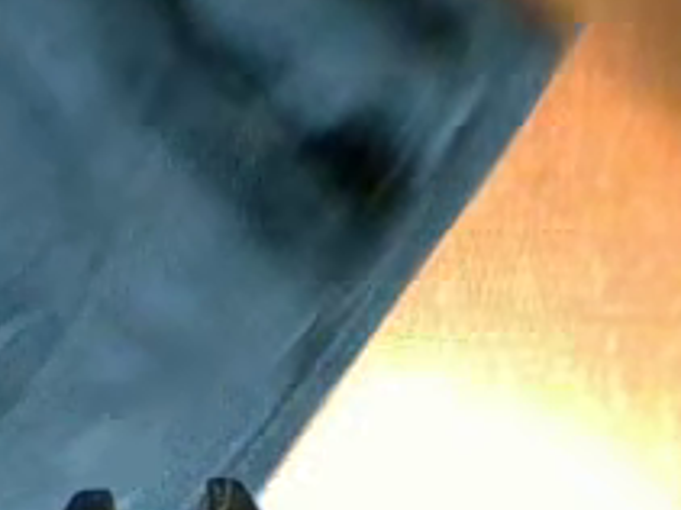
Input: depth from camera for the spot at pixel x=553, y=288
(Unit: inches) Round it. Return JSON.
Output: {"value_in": 8}
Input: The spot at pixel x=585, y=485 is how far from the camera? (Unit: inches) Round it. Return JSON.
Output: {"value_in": 8}
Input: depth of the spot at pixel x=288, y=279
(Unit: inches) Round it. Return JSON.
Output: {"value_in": 8}
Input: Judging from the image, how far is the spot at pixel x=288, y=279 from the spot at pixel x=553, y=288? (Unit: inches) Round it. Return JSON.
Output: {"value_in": 2}
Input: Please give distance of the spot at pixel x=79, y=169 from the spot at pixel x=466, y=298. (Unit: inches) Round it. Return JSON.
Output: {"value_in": 3}
